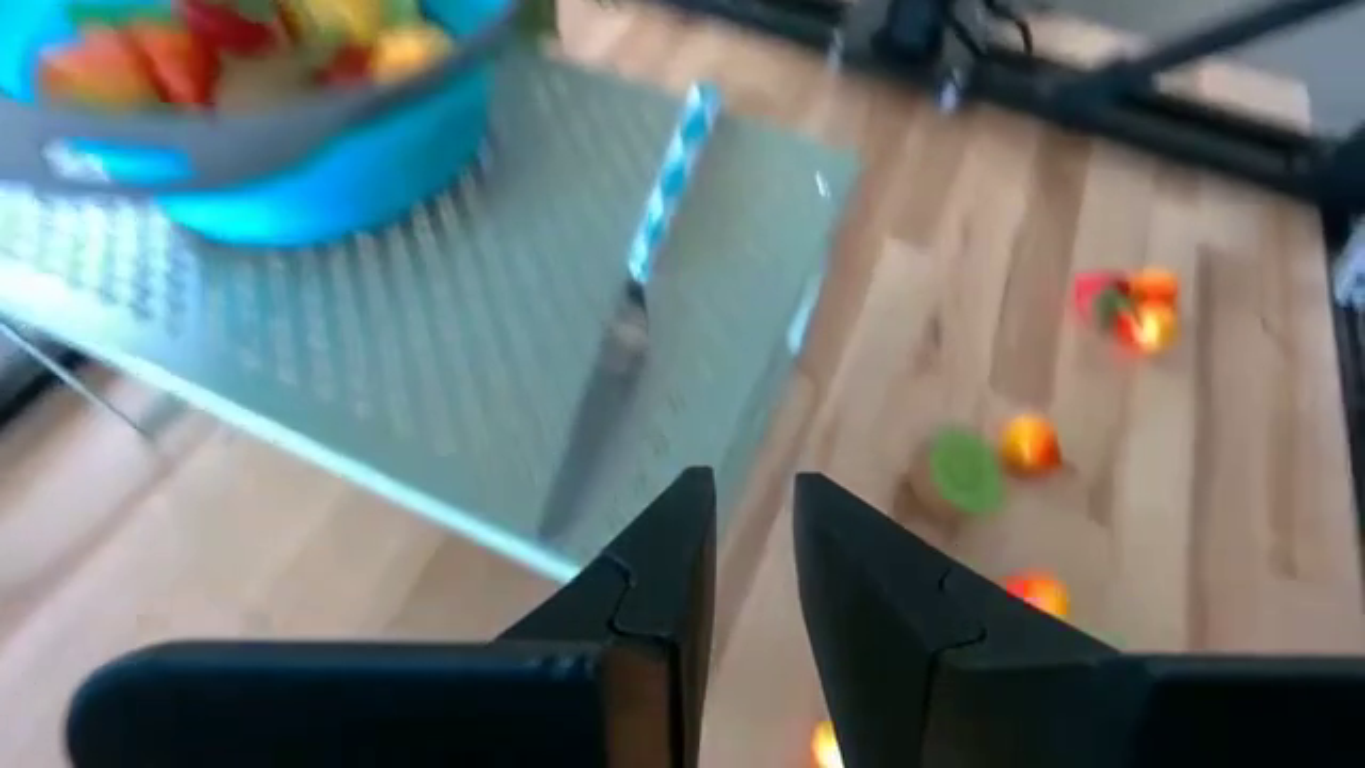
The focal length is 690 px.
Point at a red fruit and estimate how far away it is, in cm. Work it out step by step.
Position in the image: (178, 54)
Opposite edges: (152, 75), (208, 45)
Size in pixels = sqrt((208 - 152)**2 + (75 - 45)**2) = 64 px
Physical size ~ 2.1 cm
Distance from the camera = focal length * physical size / size in pixels = 690 * 2.1 / 64 = 22.6 cm
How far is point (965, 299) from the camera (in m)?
0.479
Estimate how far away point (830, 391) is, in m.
0.431
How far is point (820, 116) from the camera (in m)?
0.577
